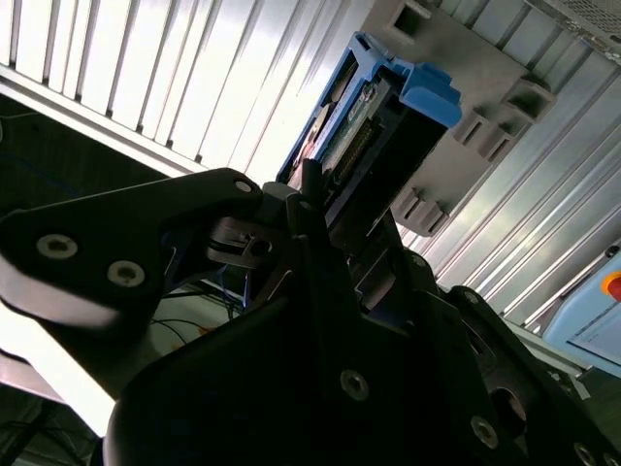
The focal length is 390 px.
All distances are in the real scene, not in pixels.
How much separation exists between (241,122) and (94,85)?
0.18 m

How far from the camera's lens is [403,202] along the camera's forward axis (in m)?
0.47

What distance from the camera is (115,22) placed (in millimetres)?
415

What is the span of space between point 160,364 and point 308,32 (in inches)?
16.12

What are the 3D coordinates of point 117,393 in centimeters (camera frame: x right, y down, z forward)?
(-3.3, 2.8, 6.5)

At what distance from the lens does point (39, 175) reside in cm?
146.0

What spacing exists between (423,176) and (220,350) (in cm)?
42.2

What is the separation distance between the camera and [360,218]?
13.8 centimetres

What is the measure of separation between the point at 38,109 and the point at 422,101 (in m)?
0.52

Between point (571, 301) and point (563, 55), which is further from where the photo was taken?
point (571, 301)

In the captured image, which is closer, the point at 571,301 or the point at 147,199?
the point at 147,199

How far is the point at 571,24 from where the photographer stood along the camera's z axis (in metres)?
0.35

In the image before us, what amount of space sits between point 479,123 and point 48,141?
1.51 m

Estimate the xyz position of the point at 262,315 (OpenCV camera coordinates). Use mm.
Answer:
(-10, 18, 82)

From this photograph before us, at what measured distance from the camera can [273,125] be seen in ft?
1.49

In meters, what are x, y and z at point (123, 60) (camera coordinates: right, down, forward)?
(-0.213, -0.195, 0.435)

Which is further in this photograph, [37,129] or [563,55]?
[37,129]

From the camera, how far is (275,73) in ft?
1.40

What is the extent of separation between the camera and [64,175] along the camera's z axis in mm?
1447

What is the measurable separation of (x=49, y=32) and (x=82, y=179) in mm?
1165

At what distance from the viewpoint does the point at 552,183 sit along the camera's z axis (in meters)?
0.45

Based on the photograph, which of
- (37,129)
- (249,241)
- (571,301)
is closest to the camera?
(249,241)

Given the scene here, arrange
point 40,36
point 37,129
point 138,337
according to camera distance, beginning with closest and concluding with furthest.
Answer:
point 138,337 → point 40,36 → point 37,129
